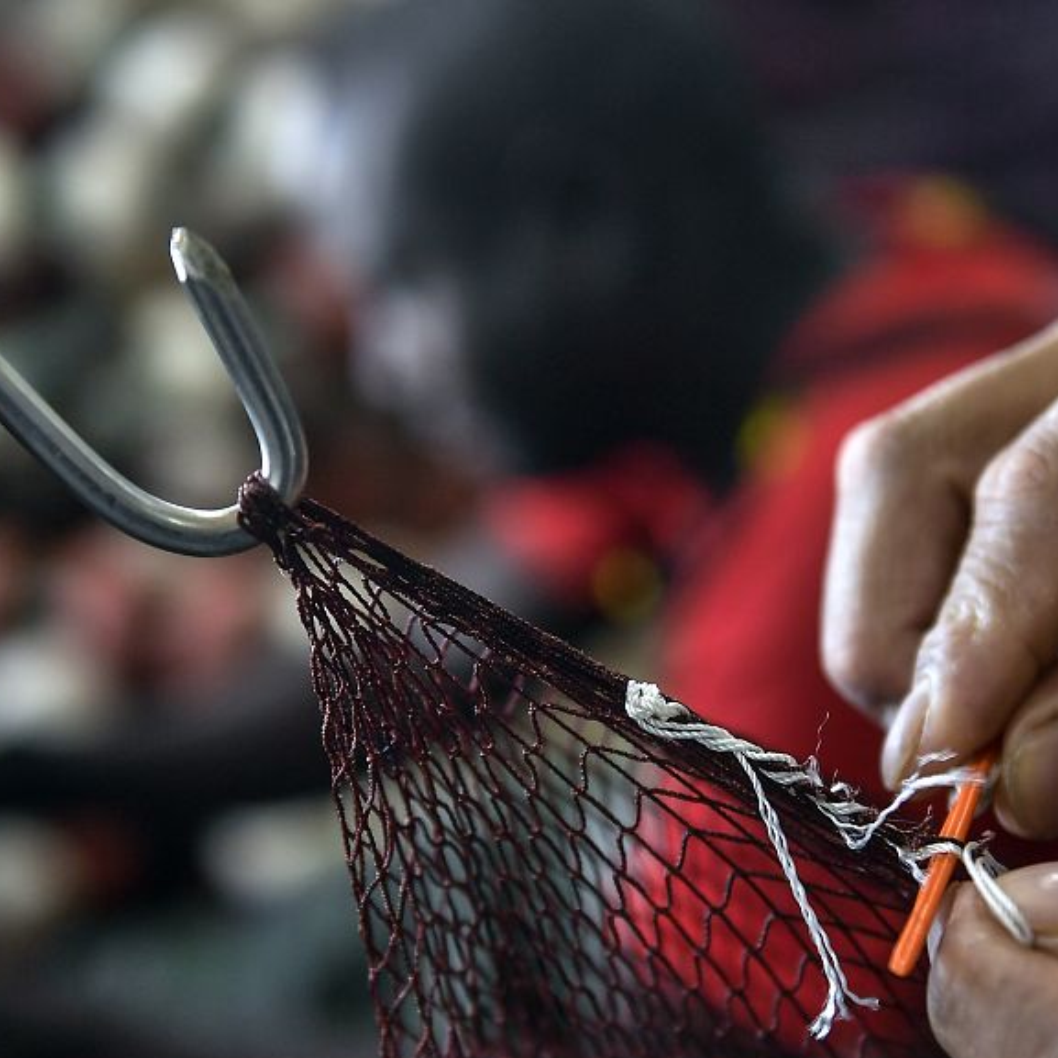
<question>Tell me how far it is between the white twine at <838, 815> and the orange netting needle at <939, 871>.</question>
<answer>1.9 cm.</answer>
<question>Tell me how far it is between pixel <1044, 510> and pixel <1020, 497>.</question>
<answer>0.4 cm.</answer>
<question>Tell me how far it is between pixel <963, 739> and pixel <1011, 901>.
1) 6.3 cm
2) 2.6 cm
3) 4.1 cm
4) 9.8 cm</question>
<answer>3</answer>
<question>Tell me the distance from the viewpoint to pixel <1020, 497>.
1) 31.6 cm
2) 55.0 cm
3) 95.8 cm</question>
<answer>1</answer>
<question>Give me the range from the camera to the white twine.
1) 18.9 cm
2) 46.4 cm
3) 29.6 cm
4) 72.6 cm</question>
<answer>3</answer>
<question>Please report the distance between the lens and the orange netting needle.
1) 28.2 cm
2) 14.0 cm</question>
<answer>1</answer>
<question>Relative to the camera, is pixel <1011, 901> farther off than pixel <1044, 510>?
1) No
2) Yes</question>
<answer>1</answer>
